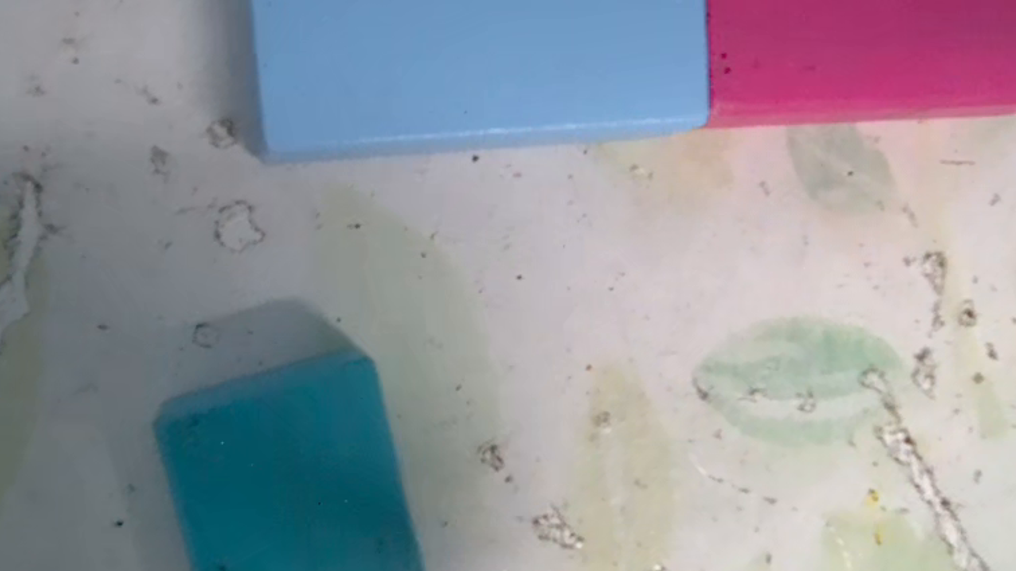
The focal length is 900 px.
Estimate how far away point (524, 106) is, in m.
0.11
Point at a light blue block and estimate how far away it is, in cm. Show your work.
Location: (449, 19)
Endpoints: (254, 32), (705, 3)
Size in pixels = √((705 - 254)² + (32 - 3)²) = 452 px
True size ≈ 5.7 cm
Distance = focal length × true size / size in pixels = 900 × 5.7 / 452 = 11.3 cm
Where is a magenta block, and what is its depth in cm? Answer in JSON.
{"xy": [889, 3], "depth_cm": 12.3}
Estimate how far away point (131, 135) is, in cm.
11.9
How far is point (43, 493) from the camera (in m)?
0.12
